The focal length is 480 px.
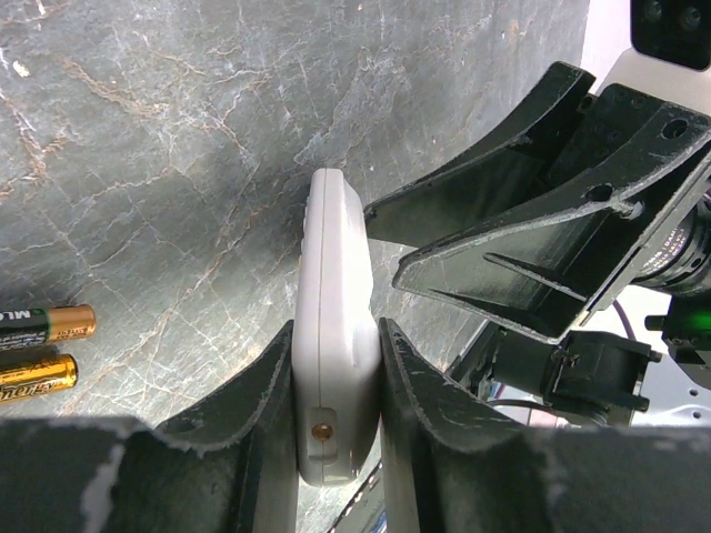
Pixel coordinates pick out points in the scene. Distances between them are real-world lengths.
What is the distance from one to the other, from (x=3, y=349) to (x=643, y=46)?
25.9 centimetres

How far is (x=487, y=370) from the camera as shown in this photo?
0.49 metres

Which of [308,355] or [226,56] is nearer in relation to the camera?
[308,355]

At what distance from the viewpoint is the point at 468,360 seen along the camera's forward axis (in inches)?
18.59

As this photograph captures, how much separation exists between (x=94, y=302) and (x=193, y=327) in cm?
4.1

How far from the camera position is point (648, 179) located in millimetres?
170

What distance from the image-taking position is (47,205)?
12.7cm

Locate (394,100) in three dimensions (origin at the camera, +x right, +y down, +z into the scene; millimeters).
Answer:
(21, -89, 257)

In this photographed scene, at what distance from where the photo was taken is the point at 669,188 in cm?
17.7

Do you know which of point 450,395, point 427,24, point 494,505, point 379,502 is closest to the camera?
point 494,505

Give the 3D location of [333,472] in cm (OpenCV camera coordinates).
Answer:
(-0.5, 4.8, 11.2)

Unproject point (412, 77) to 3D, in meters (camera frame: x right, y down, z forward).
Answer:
(0.031, -0.105, 0.266)

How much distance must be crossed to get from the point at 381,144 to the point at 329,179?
8.2 centimetres

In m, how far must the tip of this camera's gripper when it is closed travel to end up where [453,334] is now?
0.30

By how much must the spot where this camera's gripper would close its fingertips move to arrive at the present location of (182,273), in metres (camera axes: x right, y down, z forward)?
(-0.057, -0.016, 0.020)

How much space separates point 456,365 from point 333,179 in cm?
31.8

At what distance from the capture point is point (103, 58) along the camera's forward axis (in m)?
0.13

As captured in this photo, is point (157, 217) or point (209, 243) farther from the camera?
point (209, 243)

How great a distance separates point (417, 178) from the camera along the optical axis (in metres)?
0.30

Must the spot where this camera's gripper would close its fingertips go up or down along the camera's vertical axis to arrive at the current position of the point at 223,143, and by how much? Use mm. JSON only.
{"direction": "up", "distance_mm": 63}

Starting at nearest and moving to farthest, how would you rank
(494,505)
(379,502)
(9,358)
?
(494,505)
(9,358)
(379,502)

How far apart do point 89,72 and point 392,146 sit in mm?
167

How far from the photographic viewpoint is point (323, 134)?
0.21 meters

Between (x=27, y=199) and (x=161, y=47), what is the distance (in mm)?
59

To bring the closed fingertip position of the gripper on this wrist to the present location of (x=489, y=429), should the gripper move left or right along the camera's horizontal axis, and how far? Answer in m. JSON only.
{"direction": "right", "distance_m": 0.024}

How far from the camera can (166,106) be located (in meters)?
0.15
